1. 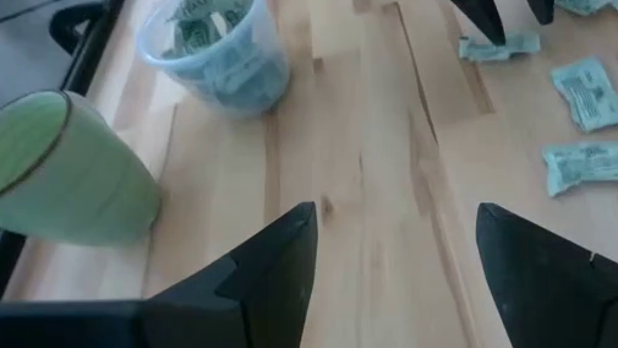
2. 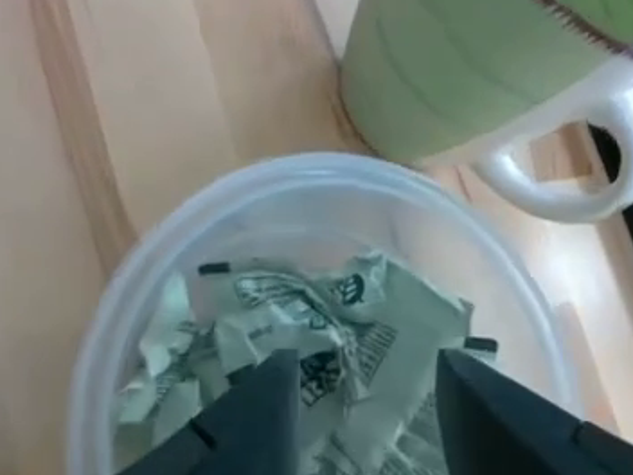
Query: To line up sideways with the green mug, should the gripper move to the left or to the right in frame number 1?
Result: left
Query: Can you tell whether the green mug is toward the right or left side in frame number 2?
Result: right
